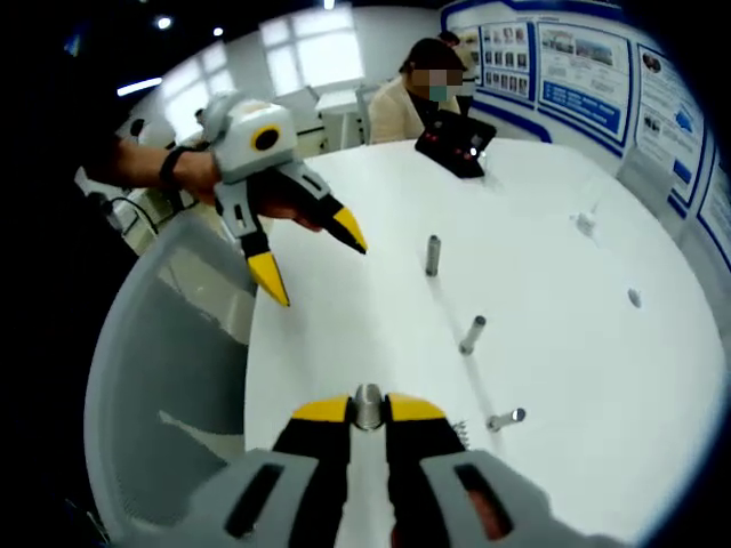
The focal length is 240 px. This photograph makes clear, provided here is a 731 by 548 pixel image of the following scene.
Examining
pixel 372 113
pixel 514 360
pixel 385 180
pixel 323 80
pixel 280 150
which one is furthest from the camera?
pixel 323 80

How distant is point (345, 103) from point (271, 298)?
1.893m

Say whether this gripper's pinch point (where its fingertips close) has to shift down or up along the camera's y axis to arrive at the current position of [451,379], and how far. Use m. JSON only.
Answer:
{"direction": "down", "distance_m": 0.033}

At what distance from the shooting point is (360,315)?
27.6 cm

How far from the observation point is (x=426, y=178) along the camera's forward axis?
469mm

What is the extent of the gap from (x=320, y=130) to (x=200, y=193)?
447.8cm

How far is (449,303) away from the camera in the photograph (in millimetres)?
270

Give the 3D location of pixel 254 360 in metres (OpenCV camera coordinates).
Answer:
(-0.137, 0.092, 0.252)

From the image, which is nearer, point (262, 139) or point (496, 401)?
point (262, 139)

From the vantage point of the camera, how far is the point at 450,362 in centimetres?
22.5

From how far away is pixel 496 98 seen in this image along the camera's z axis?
2158 millimetres

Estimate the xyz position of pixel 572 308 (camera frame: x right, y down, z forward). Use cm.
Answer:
(27.0, 3.4, 23.2)

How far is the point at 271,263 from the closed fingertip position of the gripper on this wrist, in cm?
12.2

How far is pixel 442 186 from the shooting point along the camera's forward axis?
1.443ft

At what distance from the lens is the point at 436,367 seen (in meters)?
0.224

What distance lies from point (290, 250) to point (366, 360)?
0.222 meters

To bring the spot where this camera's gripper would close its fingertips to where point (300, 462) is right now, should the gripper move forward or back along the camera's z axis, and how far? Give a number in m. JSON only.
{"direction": "back", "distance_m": 0.075}

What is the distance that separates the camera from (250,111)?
0.138 metres

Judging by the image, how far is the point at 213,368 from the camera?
27.3 centimetres

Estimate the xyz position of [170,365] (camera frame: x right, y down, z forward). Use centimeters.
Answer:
(-24.3, 10.1, 20.5)

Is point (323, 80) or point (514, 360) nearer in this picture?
point (514, 360)

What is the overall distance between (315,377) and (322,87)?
4522 mm

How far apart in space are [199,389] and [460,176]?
0.607 meters

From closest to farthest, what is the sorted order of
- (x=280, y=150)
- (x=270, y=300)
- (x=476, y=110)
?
1. (x=280, y=150)
2. (x=270, y=300)
3. (x=476, y=110)

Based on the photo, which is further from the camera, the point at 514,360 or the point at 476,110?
the point at 476,110

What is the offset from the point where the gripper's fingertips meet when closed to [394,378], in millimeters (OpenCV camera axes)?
(21, 32, 97)

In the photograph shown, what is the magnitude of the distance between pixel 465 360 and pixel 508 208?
31.0 cm
